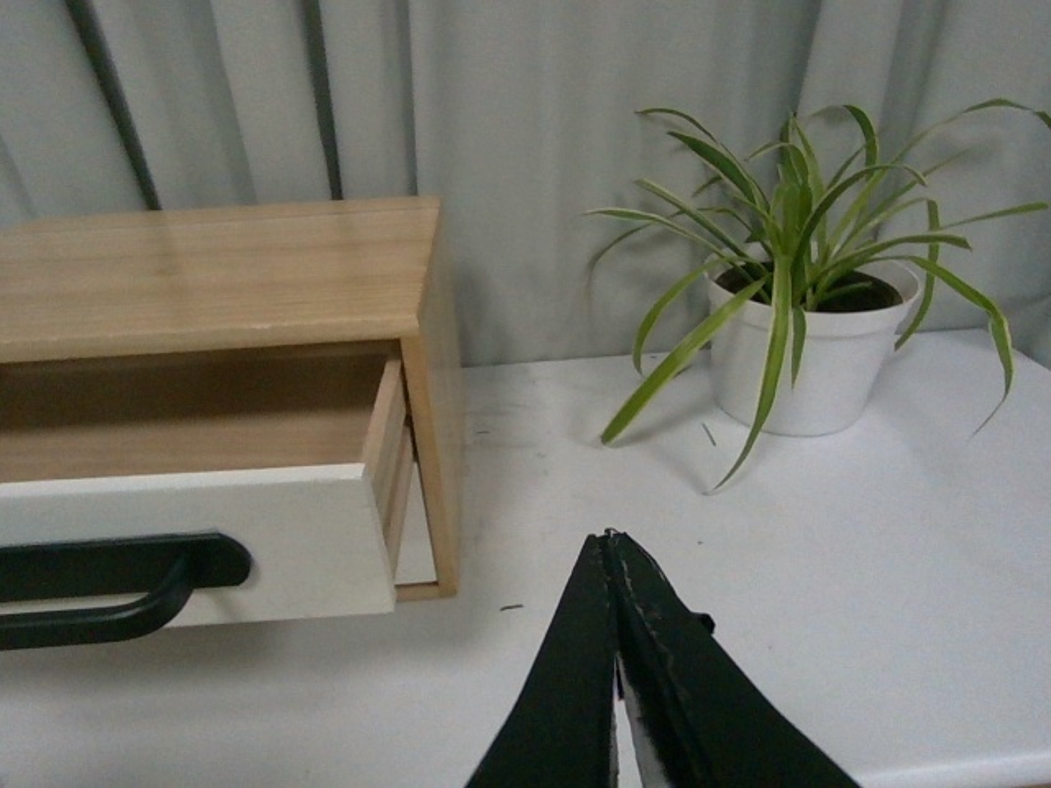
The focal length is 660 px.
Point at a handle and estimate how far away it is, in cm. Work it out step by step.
Position in the image: (166, 567)
Edges: (120, 540), (128, 636)
Size in the image = √((128 − 120)² + (636 − 540)²) = 96 px
Actual size ≈ 3.7 cm
Depth = focal length × actual size ÷ size in the image = 660 × 3.7 ÷ 96 = 25.4 cm
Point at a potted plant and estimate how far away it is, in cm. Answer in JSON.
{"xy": [805, 271], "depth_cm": 53.4}
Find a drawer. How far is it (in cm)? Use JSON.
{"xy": [279, 447], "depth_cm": 37.9}
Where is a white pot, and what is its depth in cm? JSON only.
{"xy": [848, 348], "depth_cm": 51.4}
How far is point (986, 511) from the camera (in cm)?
48.8
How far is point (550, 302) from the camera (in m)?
0.666
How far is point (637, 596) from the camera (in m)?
0.082
